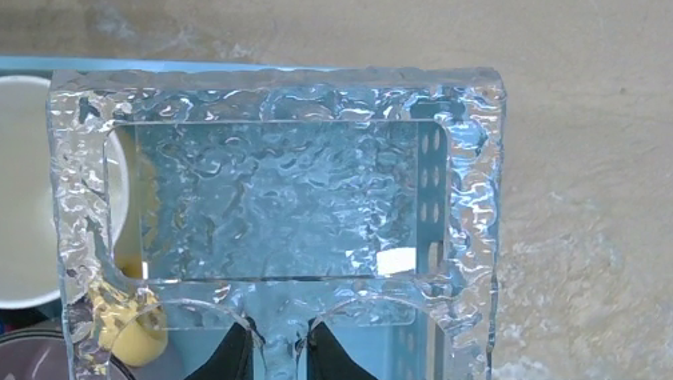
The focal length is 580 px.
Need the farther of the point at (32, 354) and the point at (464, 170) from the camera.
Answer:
The point at (32, 354)
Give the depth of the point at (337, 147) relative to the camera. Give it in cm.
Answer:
Approx. 13.1 cm
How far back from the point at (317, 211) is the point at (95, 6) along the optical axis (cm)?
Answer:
Approx. 16.6 cm
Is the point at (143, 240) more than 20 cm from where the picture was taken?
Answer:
No
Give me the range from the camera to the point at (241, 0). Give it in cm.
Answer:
Approx. 30.6 cm
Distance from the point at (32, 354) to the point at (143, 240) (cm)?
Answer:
Approx. 11.5 cm
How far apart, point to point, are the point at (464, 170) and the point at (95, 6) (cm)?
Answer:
Approx. 25.1 cm
